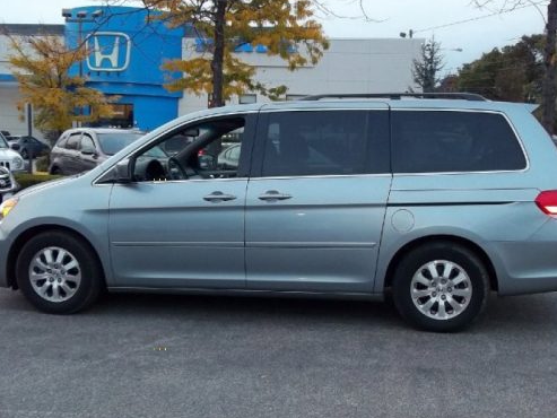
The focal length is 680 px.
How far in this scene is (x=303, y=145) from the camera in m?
5.60

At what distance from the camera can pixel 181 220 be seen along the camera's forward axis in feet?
18.5

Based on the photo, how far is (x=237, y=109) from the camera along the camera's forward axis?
585 cm

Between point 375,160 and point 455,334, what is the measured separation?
152cm

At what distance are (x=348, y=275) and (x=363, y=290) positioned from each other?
18cm

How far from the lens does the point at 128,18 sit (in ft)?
111

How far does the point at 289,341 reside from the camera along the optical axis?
5.24 meters

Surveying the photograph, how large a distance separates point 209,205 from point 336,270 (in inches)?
45.7

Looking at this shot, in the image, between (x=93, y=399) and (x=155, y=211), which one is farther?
(x=155, y=211)

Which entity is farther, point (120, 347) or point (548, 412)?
point (120, 347)

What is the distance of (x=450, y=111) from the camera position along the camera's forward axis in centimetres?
551

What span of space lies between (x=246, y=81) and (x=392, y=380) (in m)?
15.8

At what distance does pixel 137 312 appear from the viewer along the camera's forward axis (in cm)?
606

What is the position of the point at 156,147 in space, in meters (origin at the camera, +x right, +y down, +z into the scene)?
(-1.08, -0.54, 6.09)

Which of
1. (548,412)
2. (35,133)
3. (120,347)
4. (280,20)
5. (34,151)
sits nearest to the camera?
(548,412)

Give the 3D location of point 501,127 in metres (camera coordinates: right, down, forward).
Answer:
(1.77, -0.65, 5.42)

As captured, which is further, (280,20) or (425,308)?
(280,20)

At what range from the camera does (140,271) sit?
5782mm

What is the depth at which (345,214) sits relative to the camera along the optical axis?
538 centimetres

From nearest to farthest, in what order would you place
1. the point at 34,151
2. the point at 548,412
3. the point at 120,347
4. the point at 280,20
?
1. the point at 548,412
2. the point at 120,347
3. the point at 280,20
4. the point at 34,151

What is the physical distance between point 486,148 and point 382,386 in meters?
2.17

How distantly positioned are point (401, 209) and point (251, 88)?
15113mm

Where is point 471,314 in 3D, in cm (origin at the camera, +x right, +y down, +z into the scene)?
(151, 83, 531)
